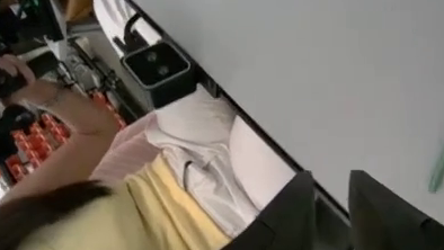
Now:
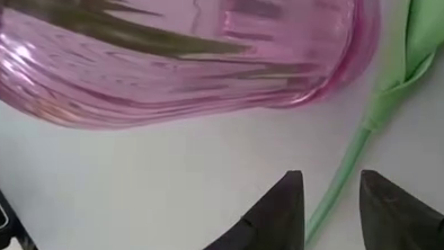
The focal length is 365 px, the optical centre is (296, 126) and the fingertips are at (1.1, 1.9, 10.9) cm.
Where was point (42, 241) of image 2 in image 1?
[222, 78]
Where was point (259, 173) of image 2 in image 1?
out of view
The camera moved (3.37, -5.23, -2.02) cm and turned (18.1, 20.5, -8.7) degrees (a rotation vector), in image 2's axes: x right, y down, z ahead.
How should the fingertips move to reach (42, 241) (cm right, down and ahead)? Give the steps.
Match in image 1: (222, 78)
Lens distortion: small
With the camera's turn undone = (222, 78) rotated by (-18.1, -20.5, 8.7) degrees = (68, 173)
Shift in y = 173 - 241 = -68 px
Pixels from centre = 173 - 126 = 47 px
Depth = (focal length * move down - pixels from centre * move ahead) / shift = (365 * (-5.23) - 47 * (-2.02)) / (-68) = (-1908.95 - (-94.94)) / (-68) = -1814.01 / (-68) = 26.7 cm
Right of the camera ≈ -18.8 cm
Down from the camera ≈ 8.6 cm
Offset = (right, down, depth) - fingertips = (-18.8, 8.6, 26.7) - (1.1, 1.9, 10.9) = (-19.9, 6.7, 15.8) cm
Would the fingertips close on that exact spot? no
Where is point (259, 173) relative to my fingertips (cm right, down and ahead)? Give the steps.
Match in image 1: out of view, so can't triangulate
Depth by eye ≈ 15.7 cm
Right of the camera = (x - centre x) * depth / focal length = (259 - 296) * 15.7 / 365 = -1.6 cm
Down from the camera = (y - centre y) * depth / focal length = (173 - 126) * 15.7 / 365 = 2.0 cm
Offset = (right, down, depth) - fingertips = (-1.6, 2.0, 15.7) - (1.1, 1.9, 10.9) = (-2.7, 0.1, 4.8) cm
Would the fingertips close on that exact spot? no
